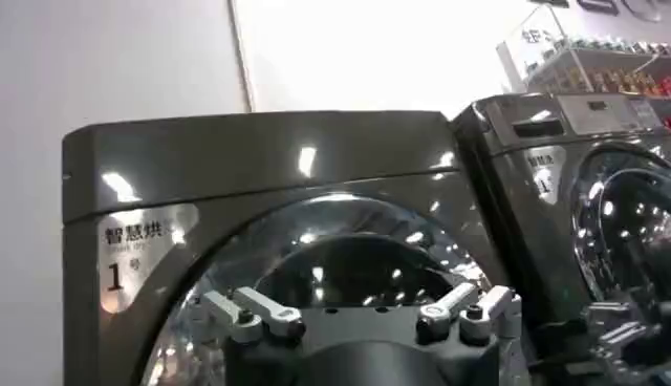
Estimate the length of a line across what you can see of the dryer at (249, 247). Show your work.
Physical span ≈ 62.5 cm
Edges: (62, 258), (486, 235)
Span in pixels = √((486 − 62)² + (258 − 235)²) = 425 px
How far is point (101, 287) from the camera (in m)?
0.402
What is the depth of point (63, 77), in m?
1.152
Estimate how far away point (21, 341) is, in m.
0.886
